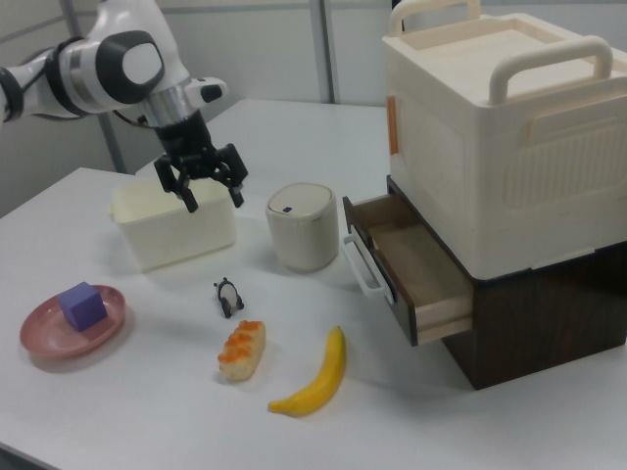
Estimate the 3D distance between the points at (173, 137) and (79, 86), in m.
0.162
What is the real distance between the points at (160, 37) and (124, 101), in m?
0.116
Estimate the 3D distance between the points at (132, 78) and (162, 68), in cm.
5.7
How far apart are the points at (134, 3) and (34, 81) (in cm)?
16.6
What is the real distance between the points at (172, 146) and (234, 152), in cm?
9.3
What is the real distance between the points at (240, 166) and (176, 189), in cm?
12.1
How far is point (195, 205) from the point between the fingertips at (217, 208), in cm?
4.4
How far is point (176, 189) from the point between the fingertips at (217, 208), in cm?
7.2
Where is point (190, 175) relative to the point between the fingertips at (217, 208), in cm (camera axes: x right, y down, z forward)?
-3.6, -5.0, -3.8
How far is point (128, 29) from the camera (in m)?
0.777
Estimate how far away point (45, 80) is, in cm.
77.6
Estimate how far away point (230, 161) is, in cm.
90.8
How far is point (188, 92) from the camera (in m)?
0.861
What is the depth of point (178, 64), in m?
0.856
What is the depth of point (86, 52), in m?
0.743
